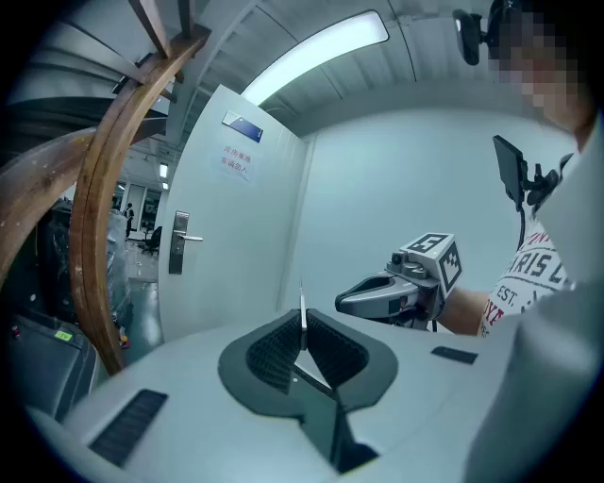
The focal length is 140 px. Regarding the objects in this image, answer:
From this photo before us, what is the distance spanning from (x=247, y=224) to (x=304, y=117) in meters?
1.35

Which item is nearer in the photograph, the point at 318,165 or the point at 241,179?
the point at 241,179

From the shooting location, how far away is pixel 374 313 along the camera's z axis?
0.522ft

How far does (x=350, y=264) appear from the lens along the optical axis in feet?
2.93

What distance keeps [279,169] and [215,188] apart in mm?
518

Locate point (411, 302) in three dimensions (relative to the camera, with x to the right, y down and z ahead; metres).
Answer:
(0.150, 0.084, 0.162)

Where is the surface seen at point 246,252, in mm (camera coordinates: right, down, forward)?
(-392, 70, 953)

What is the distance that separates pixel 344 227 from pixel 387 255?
1.066 feet

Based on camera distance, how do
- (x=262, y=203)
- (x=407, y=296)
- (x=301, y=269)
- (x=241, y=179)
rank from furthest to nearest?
(x=301, y=269) > (x=262, y=203) > (x=241, y=179) > (x=407, y=296)

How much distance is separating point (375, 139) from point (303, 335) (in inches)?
48.15

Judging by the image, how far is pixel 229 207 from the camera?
0.82 meters

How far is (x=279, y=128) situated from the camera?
0.97 meters

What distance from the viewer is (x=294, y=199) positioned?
1.20 meters

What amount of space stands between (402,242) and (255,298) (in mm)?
1091

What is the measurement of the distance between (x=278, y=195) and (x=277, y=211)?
0.13m

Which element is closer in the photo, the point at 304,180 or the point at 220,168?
the point at 220,168

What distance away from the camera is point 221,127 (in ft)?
2.21

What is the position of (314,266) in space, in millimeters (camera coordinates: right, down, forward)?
(87, 181, 1050)

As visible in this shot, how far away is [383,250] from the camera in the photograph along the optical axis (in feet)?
2.57

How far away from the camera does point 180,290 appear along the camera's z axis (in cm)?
65.8

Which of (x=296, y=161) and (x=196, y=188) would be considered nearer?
(x=196, y=188)

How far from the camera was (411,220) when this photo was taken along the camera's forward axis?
27.62 inches

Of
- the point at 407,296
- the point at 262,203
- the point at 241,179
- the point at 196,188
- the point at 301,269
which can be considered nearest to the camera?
the point at 407,296
